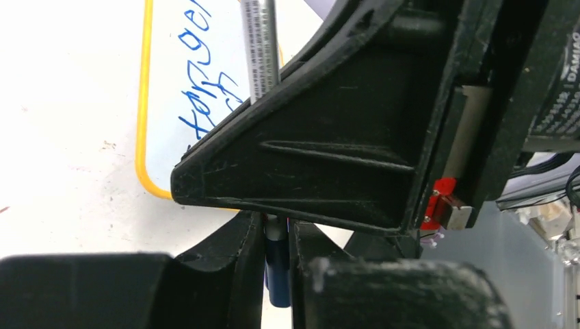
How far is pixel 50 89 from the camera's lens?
38.4 centimetres

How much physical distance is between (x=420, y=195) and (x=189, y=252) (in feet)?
0.231

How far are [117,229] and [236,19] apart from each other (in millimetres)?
335

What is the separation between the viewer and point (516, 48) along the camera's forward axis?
73mm

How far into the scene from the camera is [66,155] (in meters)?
0.361

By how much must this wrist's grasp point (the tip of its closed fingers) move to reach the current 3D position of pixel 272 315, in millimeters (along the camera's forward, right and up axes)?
(244, -16, -179)

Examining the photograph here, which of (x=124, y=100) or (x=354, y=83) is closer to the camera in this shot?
(x=354, y=83)

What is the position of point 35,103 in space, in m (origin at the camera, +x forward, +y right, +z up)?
(0.368, -0.319, 0.081)

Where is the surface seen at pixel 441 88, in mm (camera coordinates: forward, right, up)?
(77, 40, 21)

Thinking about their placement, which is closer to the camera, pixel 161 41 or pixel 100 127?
pixel 161 41

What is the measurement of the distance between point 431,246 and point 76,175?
1.977ft

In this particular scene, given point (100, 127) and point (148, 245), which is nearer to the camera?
point (148, 245)

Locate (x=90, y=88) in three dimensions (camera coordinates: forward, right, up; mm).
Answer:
(408, -276, 110)

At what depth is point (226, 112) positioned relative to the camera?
0.351 meters

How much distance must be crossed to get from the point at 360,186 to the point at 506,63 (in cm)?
5.1

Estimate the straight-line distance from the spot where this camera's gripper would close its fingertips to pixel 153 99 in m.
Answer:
0.178

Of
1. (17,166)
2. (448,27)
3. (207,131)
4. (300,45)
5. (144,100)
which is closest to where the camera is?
(448,27)

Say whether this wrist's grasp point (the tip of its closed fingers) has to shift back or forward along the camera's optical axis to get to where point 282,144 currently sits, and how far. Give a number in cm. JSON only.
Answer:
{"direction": "back", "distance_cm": 5.7}

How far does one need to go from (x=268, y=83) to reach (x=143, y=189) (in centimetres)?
35.0

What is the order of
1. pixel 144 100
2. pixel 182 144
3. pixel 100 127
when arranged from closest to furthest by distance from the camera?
pixel 144 100 → pixel 182 144 → pixel 100 127

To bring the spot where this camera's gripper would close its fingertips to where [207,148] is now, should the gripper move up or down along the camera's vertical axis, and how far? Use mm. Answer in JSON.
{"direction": "up", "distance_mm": 23}

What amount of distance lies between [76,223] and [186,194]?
32.3cm

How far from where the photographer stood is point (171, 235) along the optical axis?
0.379 m

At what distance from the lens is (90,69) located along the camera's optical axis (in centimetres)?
41.8

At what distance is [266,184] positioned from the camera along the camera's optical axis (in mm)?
99

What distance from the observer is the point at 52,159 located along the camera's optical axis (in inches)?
13.87

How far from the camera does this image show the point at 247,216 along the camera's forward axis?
11.1 cm
